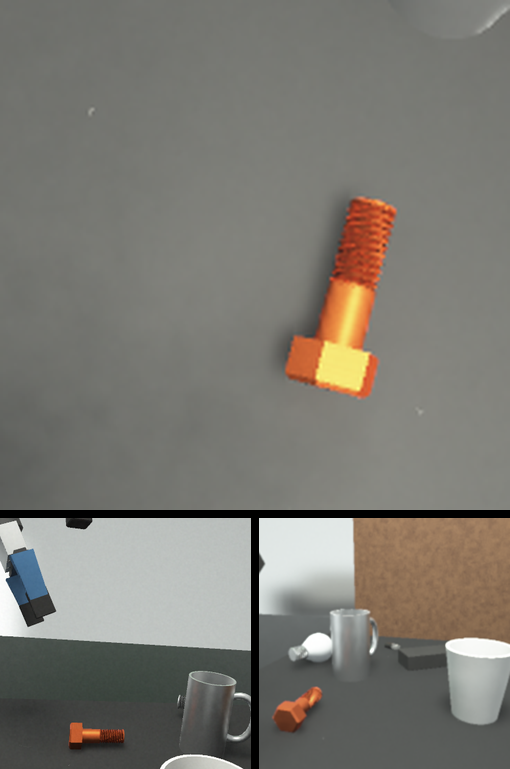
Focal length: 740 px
Is the point at (x=477, y=143) or the bolt at pixel (x=348, y=306) the nearer one? Reply in plain English.
=> In this photo, of the point at (x=477, y=143) and the bolt at pixel (x=348, y=306), the one closer to the camera is the bolt at pixel (x=348, y=306).
Estimate depth: the point at (x=156, y=337). Measure in cm. Reply in plain English.
=> Along the camera's viewing axis, the point at (x=156, y=337) is 29.8 cm out.
Depth to the point at (x=217, y=65), please. Measure in cm. Reply in plain English.
=> The point at (x=217, y=65) lies at roughly 31.6 cm from the camera.
Determine the distance from the point at (x=477, y=143) to the bolt at pixel (x=348, y=306). Measure in cm. Reply in plain English.
=> The segment joining the point at (x=477, y=143) and the bolt at pixel (x=348, y=306) has a length of 10.4 cm.
Estimate the real-world distance between the point at (x=156, y=337) and the point at (x=81, y=48). Measure in cm. Reply in plain English.
=> As the crow flies, the point at (x=156, y=337) to the point at (x=81, y=48) is 11.6 cm.
What's the depth of the point at (x=81, y=48) in this frame? Measure in cm. Reply in plain English.
=> The distance between the lens and the point at (x=81, y=48) is 30.9 cm.
